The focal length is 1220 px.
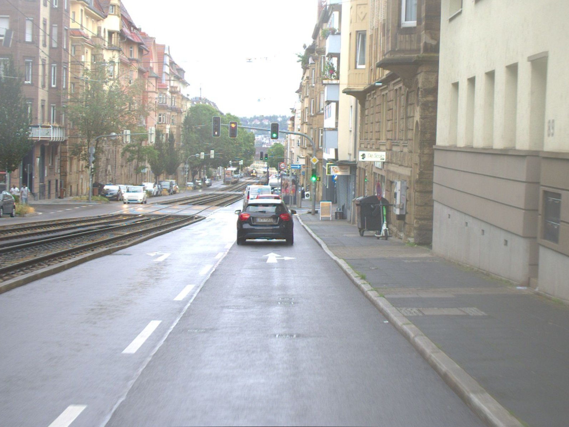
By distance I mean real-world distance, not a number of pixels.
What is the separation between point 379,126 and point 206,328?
42311 millimetres

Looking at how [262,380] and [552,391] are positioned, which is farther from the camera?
[262,380]

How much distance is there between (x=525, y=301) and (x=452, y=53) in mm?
13487

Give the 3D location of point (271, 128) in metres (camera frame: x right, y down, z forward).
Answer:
(-0.82, -5.42, 78.57)

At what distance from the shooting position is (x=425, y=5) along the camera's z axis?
35.9 m

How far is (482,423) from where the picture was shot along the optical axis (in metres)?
8.37

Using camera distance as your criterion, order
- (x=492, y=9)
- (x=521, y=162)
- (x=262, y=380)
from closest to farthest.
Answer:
(x=262, y=380), (x=521, y=162), (x=492, y=9)

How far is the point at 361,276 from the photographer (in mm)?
22571

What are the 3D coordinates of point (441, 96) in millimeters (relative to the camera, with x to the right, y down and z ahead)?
(4422, -3279, 34366)

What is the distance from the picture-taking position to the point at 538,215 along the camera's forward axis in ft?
61.7

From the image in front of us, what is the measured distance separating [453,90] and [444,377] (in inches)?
769

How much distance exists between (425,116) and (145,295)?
797 inches

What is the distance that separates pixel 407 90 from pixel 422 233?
815 cm

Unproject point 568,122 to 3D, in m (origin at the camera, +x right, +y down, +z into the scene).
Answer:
(3.92, -1.25, 16.92)

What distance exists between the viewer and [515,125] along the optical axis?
20906 mm

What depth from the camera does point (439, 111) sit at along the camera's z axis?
3444 centimetres

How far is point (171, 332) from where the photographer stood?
13.8 m

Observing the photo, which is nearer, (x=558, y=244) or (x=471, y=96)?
(x=558, y=244)

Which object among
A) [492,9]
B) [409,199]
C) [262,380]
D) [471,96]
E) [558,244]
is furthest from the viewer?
[409,199]

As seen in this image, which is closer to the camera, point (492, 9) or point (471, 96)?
point (492, 9)

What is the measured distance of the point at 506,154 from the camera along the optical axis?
21.3 meters

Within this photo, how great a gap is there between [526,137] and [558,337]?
853cm

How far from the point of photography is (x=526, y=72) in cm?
2084
